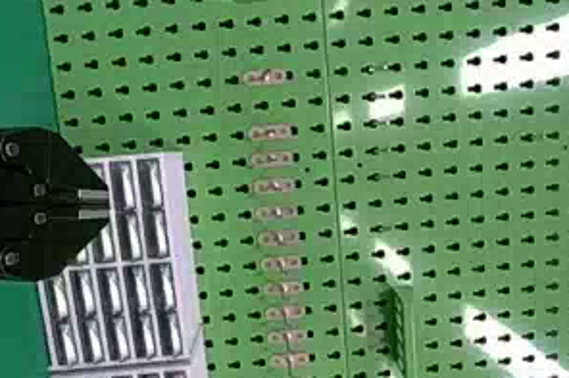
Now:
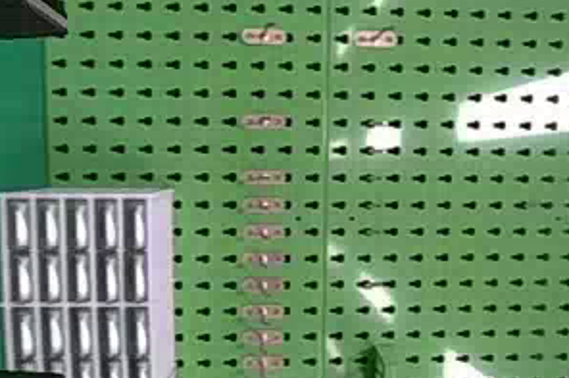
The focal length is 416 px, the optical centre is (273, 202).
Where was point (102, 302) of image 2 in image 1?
[127, 260]
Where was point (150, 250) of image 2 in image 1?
[168, 206]
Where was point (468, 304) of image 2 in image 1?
[480, 240]
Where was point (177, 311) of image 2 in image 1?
[199, 270]
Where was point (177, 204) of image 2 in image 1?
[189, 166]
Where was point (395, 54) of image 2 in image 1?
out of view
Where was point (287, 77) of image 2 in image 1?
[284, 31]
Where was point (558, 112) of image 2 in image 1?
[559, 40]
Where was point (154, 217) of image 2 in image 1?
[168, 173]
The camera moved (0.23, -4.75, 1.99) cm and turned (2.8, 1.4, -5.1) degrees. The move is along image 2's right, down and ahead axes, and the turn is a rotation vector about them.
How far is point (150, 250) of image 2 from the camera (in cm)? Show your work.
Match in image 1: (168, 206)
Lens distortion: small
Without the rotation = (168, 206) rotated by (-2.8, -1.4, 5.1) degrees = (156, 217)
Disparity in y = 217 - 250 = -33 px
Pixels from centre = 217 - 202 = 15 px
Depth = (focal length × move down - pixels from centre × move ahead) / disparity = (416 × (-4.75) - 15 × 1.99) / (-33) = (-1976 - 29.85) / (-33) = -2005.85 / (-33) = 60.8 cm
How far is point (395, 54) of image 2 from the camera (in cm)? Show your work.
Match in image 1: out of view, so can't triangulate
Depth ≈ 74.4 cm
